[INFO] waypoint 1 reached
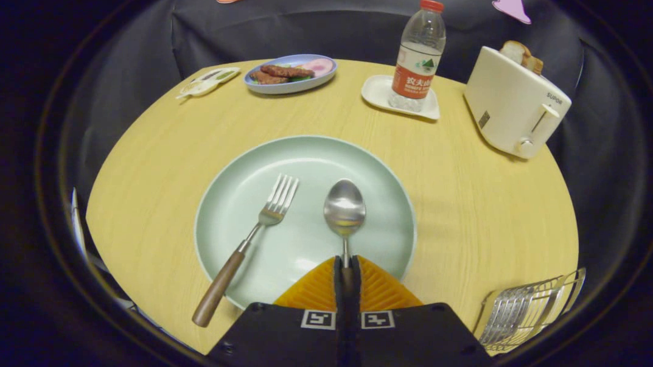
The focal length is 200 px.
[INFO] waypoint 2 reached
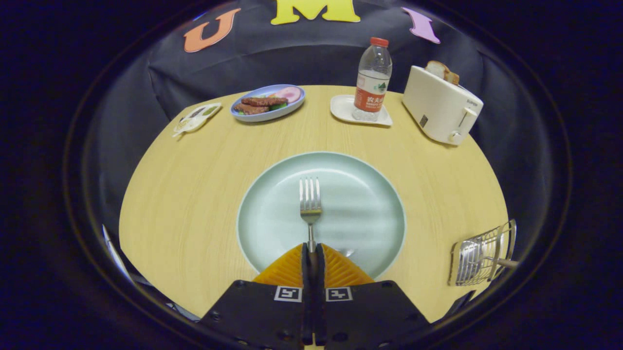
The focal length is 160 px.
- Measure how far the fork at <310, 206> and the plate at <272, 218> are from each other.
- Approx. 52mm
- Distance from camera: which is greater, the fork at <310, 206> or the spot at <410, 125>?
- The spot at <410, 125>
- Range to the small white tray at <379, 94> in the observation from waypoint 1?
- Approx. 318mm
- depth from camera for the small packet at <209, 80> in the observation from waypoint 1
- Approx. 391mm
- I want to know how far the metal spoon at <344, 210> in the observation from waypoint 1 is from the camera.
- Approx. 174mm
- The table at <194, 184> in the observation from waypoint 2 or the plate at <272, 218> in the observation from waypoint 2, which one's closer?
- The plate
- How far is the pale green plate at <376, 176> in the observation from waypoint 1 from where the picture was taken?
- Approx. 192mm
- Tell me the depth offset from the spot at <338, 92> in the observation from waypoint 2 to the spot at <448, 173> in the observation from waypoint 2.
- Approx. -187mm
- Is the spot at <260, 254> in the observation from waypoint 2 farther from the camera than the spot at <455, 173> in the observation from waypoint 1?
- No
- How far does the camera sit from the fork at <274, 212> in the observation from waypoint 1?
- Approx. 188mm
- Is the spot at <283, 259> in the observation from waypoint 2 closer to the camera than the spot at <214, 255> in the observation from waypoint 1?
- Yes
